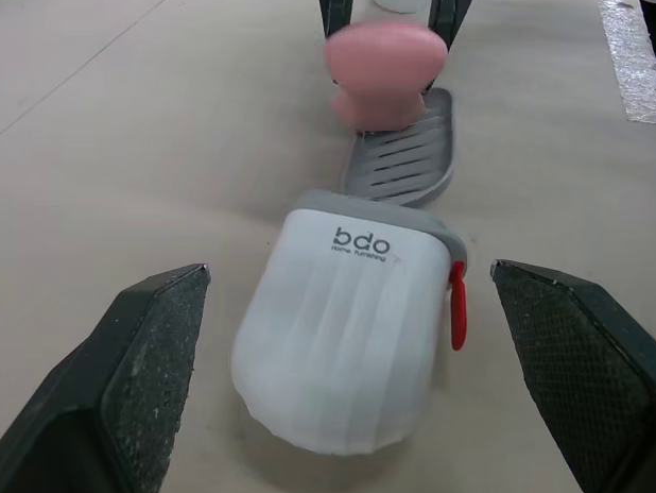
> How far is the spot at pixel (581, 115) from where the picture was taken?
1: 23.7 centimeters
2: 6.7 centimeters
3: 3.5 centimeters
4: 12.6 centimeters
1
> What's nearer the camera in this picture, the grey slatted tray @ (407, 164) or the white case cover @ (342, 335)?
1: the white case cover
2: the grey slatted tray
1
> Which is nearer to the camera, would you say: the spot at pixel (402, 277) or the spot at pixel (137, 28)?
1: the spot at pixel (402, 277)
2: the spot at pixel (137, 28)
1
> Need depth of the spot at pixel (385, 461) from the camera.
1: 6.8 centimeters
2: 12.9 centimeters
2
